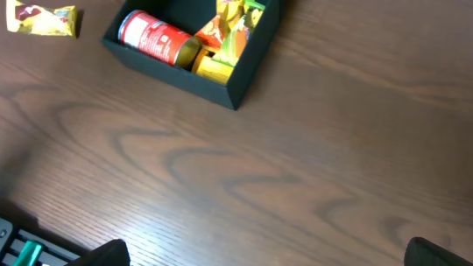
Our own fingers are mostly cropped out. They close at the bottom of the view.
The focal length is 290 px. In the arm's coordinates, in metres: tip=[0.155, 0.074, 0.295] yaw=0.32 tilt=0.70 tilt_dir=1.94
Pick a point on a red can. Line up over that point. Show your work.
Red can: at (145, 33)
Going straight down, the gripper lands at: (272, 240)
Gap right in the image ~ -0.175 m
Gap up in the image ~ 0.277 m
Image right, in the arm's axes = (cos(yaw), sin(yaw)) = (cos(0.32), sin(0.32)) = (0.949, 0.315)
Image up, in the arm's axes = (-sin(yaw), cos(yaw)) = (-0.315, 0.949)
Move = gap right * image right + gap up * image up = -0.175 * (0.949, 0.315) + 0.277 * (-0.315, 0.949) = (-0.253, 0.208) m
Target = tip + move = (0.155, 0.074) + (-0.253, 0.208) = (-0.098, 0.282) m
Length of the move = sqrt((-0.253)**2 + 0.208**2) = 0.328 m
Lined up before moving (within 0.02 m)? 0.328 >= 0.02, so no
